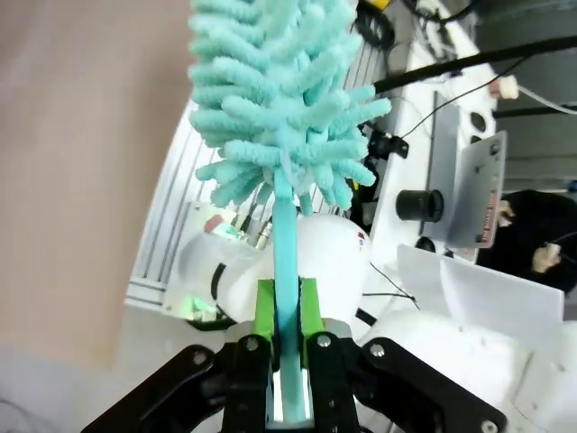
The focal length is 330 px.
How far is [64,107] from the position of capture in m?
0.38

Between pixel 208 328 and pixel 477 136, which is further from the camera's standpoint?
pixel 477 136

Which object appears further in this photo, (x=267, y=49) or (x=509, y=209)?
(x=509, y=209)

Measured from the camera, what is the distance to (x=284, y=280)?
5.17 inches

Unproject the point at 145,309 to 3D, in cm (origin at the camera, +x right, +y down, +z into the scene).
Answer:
(-28.8, 17.8, 59.9)

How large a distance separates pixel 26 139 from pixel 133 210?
0.20m

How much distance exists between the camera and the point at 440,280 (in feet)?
1.95

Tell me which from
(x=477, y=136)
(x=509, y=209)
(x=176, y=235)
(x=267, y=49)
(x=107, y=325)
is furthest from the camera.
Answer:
(x=509, y=209)

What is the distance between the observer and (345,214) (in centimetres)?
82.8

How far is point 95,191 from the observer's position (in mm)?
415

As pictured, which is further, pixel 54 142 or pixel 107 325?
pixel 107 325

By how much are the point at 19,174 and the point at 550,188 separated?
291.8 centimetres

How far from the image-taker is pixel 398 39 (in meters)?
0.88

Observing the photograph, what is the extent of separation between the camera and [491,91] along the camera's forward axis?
3.414 feet

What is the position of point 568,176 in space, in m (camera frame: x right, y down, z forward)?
(2.147, -0.345, 1.835)

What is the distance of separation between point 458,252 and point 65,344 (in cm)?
108.9

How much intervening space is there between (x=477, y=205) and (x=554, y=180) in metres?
1.90

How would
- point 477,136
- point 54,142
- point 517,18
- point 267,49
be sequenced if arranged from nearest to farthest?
1. point 267,49
2. point 54,142
3. point 477,136
4. point 517,18

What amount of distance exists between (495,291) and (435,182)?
455mm

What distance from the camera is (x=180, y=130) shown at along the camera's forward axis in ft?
2.01

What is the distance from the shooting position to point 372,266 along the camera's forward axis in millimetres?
768

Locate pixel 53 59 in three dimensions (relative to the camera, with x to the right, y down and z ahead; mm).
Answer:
(-349, -240, 351)

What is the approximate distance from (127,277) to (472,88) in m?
1.22
